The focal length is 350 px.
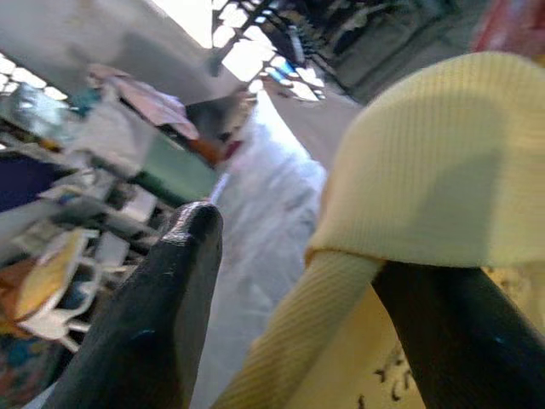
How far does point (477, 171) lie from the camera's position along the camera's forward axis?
69mm

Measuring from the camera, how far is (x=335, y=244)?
71 millimetres

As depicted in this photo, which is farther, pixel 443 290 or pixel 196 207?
pixel 196 207

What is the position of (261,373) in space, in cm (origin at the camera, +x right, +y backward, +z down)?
(-0.3, -6.4, 3.2)

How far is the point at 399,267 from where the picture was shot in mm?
73

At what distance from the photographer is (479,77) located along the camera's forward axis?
0.07 metres

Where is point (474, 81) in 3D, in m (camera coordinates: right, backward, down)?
(0.042, -0.074, -0.026)

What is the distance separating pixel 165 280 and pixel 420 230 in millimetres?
49

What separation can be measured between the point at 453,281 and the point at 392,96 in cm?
4.1

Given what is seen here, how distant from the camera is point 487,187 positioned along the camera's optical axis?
0.225 feet

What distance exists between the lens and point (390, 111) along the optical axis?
2.91 inches

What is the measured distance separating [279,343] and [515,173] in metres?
0.06

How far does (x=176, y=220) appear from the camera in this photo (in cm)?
8.2

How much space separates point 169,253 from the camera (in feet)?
0.23

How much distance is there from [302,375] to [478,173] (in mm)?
53

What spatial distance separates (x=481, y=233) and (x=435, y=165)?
1.6cm

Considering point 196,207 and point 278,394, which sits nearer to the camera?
point 278,394

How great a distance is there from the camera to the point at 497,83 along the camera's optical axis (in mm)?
73

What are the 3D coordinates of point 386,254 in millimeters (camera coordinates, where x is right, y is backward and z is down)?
(21, -68, 10)

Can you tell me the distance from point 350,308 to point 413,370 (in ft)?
0.06
